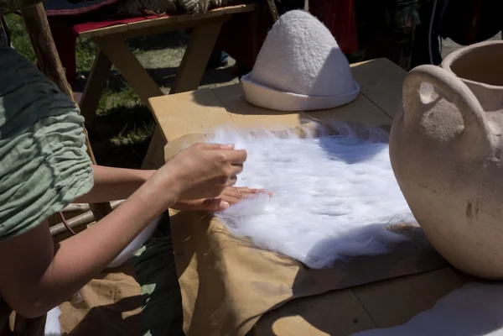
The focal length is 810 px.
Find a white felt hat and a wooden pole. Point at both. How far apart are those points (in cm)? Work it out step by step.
White felt hat: at (300, 68), depth ≈ 197.5 cm
Wooden pole: at (54, 70), depth ≈ 189.7 cm
Offset in the image plane ≈ 58.1 cm
Depth offset = 197.5 - 189.7 = 7.8 cm
Distance = sqrt(offset in the image plane^2 + depth offset^2) = sqrt(58.1^2 + 7.8^2) = 58.6 cm
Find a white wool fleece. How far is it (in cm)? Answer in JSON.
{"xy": [318, 195], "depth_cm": 163.4}
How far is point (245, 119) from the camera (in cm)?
197.4
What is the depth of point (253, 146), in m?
1.822
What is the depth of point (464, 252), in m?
1.370
